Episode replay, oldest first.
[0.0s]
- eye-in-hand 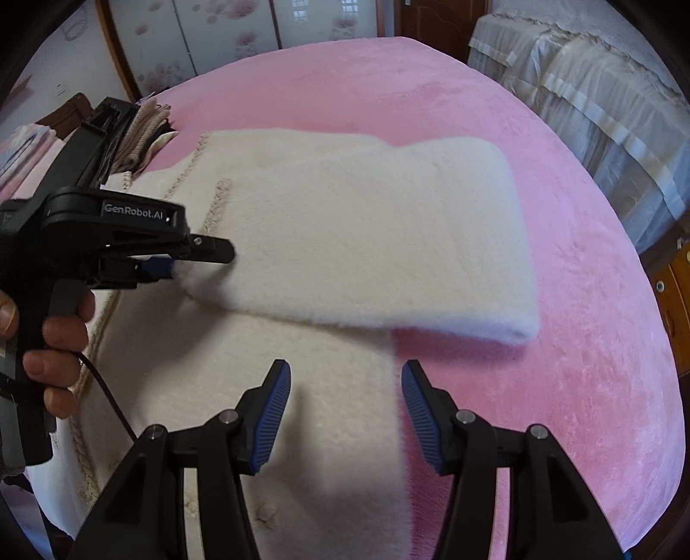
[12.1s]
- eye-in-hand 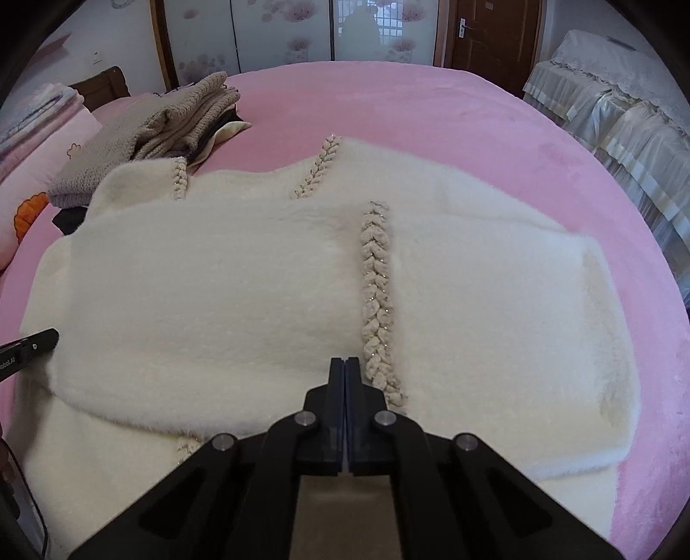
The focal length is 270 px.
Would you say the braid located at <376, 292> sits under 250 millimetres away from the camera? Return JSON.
{"value": true}
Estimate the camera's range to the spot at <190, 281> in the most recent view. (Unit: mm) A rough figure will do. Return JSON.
{"value_mm": 138}
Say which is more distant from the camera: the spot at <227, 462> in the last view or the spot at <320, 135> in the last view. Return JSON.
{"value": "spot at <320, 135> in the last view"}
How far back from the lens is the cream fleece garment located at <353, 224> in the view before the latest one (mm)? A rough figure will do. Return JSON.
{"value_mm": 179}
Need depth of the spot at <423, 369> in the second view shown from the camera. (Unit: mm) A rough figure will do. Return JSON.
{"value_mm": 116}
